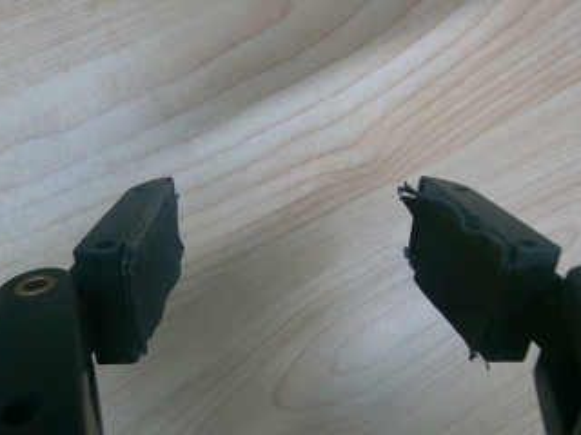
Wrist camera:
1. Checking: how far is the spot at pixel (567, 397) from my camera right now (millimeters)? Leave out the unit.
65
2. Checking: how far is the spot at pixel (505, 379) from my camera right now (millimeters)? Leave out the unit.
140
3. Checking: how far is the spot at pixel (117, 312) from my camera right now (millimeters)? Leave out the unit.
74
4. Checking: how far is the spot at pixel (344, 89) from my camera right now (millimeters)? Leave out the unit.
145
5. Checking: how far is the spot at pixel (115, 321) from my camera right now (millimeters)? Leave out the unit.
74
